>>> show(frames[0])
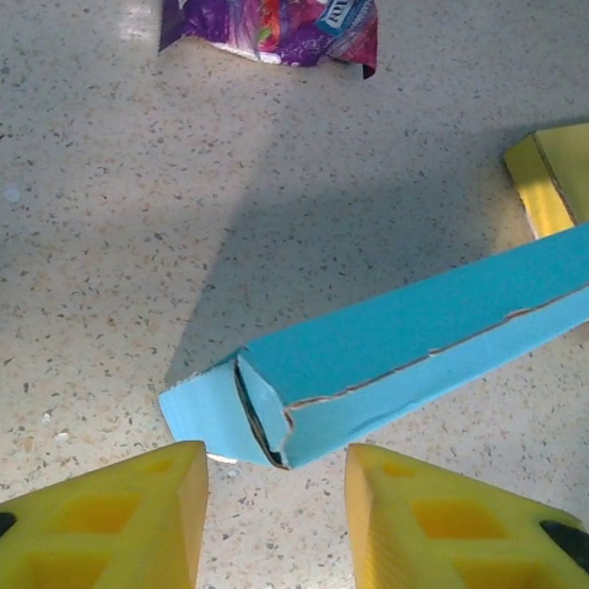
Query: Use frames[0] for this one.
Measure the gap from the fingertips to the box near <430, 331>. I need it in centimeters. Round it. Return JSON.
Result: {"estimate_cm": 6}
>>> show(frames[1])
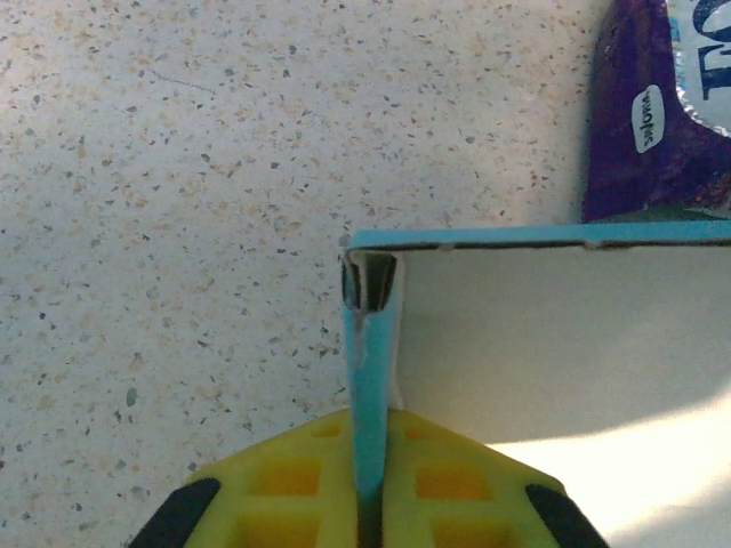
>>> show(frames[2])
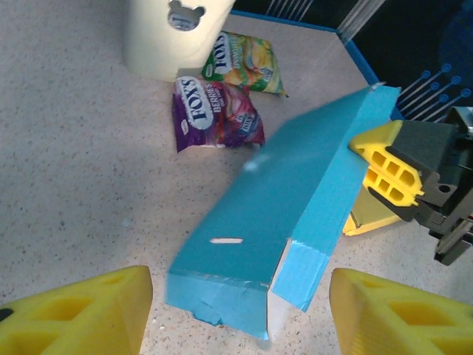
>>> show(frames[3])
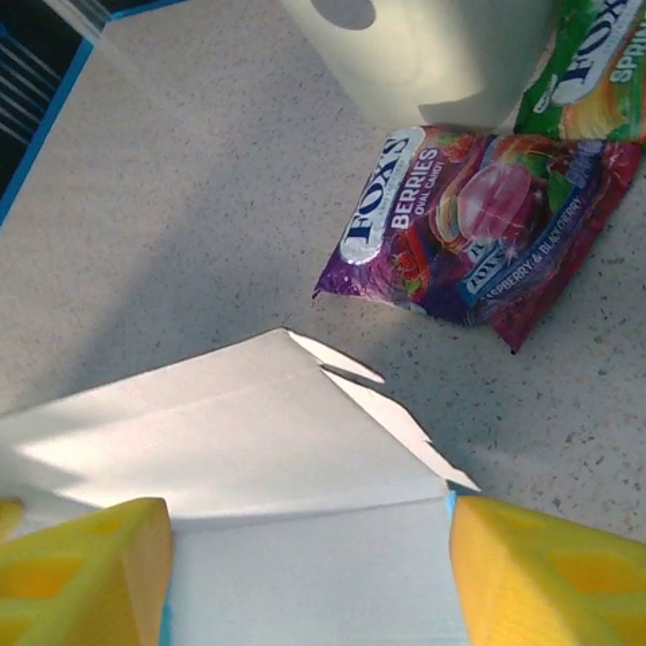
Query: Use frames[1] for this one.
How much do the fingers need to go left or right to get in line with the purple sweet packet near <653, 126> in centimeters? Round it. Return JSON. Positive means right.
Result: {"right_cm": 9}
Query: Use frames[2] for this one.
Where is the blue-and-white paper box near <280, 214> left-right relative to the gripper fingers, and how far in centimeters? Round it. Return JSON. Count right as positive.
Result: {"right_cm": 3}
